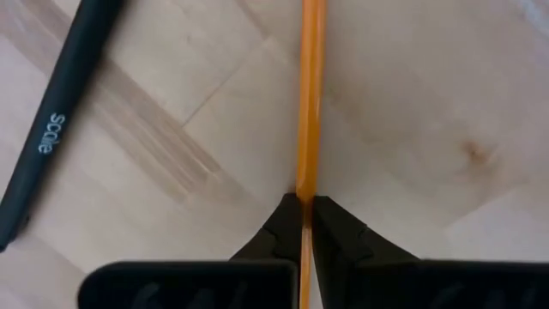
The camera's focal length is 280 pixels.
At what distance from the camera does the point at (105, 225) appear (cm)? Depth: 12.2 cm.
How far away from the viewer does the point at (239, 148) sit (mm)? 106 mm.
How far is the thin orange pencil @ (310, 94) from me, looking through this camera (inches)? I'd estimate 3.6 in.
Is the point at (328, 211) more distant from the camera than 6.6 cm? yes
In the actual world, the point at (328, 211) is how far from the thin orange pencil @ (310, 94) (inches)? Approximately 1.5 in.
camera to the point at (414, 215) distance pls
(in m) It's roughly 0.111 m from the lens.
